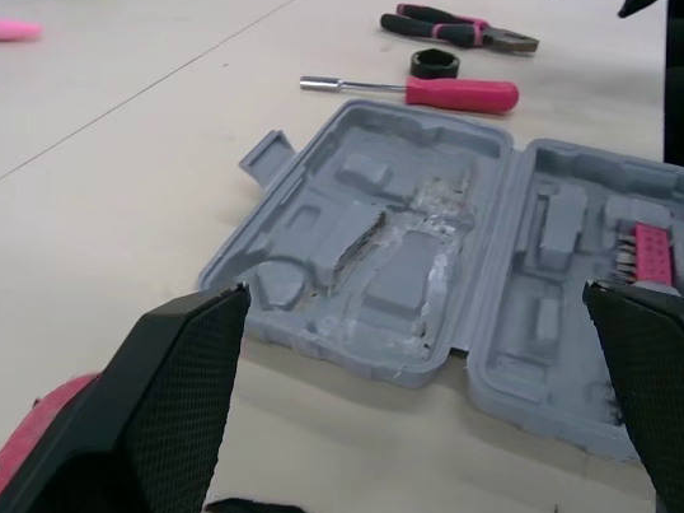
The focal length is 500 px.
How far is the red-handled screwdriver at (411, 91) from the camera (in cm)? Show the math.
Physical span ≈ 17.3 cm
Endpoints: (300, 85), (518, 98)
Apparent span = sqrt((518 - 300)^2 + (98 - 85)^2) = 218 px
Distance from the camera = focal length * physical span / apparent span = 500 * 17.3 / 218 = 39.7 cm
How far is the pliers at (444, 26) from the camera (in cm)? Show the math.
Physical span ≈ 15.4 cm
Endpoints: (384, 14), (538, 45)
Apparent span = sqrt((538 - 384)^2 + (45 - 14)^2) = 157 px
Distance from the camera = focal length * physical span / apparent span = 500 * 15.4 / 157 = 49.0 cm
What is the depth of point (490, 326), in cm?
21.5
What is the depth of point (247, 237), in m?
0.253
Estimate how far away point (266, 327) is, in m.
0.212
